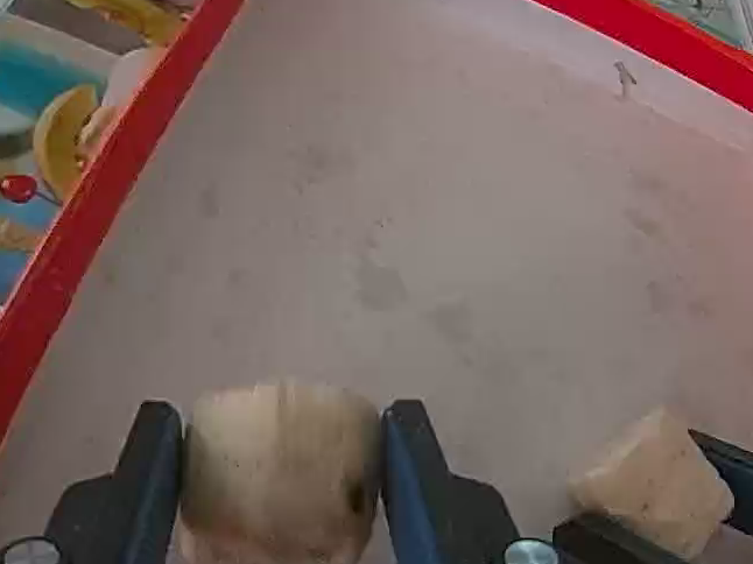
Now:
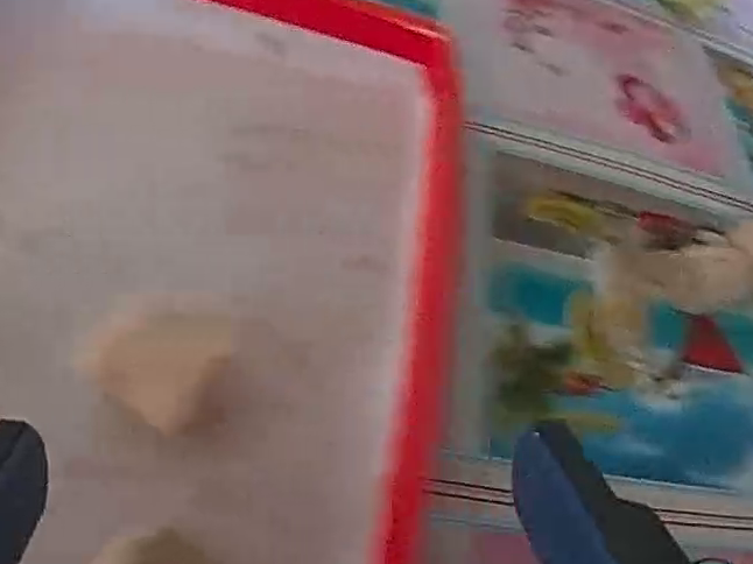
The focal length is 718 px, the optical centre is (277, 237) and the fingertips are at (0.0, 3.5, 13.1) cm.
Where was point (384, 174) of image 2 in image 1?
out of view
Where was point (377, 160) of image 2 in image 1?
[747, 230]
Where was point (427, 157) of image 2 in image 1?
out of view
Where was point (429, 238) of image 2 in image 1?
out of view
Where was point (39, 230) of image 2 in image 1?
[446, 300]
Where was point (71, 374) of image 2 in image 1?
[553, 496]
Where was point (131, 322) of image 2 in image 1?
[648, 444]
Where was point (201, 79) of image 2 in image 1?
[567, 111]
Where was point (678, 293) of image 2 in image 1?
out of view
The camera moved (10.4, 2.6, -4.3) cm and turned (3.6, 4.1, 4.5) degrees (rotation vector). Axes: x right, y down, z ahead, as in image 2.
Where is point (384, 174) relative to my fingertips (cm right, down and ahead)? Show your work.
Same point in image 1: out of view, so can't triangulate
Depth by eye ≈ 24.8 cm
Right of the camera = (x - centre x) × depth / focal length = (384 - 277) × 24.8 / 718 = 3.7 cm
Down from the camera = (y - centre y) × depth / focal length = (174 - 237) × 24.8 / 718 = -2.2 cm
From the fingertips = (right, down, depth) - fingertips = (3.7, -2.2, 24.8) - (0.0, 3.5, 13.1) = (3.7, -5.7, 11.7) cm
Between the fingers? no
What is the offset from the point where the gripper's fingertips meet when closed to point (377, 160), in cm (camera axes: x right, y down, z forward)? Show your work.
Same point in image 1: (747, 230)
Lens distortion: too large to triangulate
Depth by eye ≈ 25.2 cm
Right of the camera = (x - centre x) × depth / focal length = (377 - 277) × 25.2 / 718 = 3.5 cm
Down from the camera = (y - centre y) × depth / focal length = (160 - 237) × 25.2 / 718 = -2.7 cm
From the fingertips = (right, down, depth) - fingertips = (3.5, -2.7, 25.2) - (0.0, 3.5, 13.1) = (3.5, -6.2, 12.1) cm
Between the fingers? no
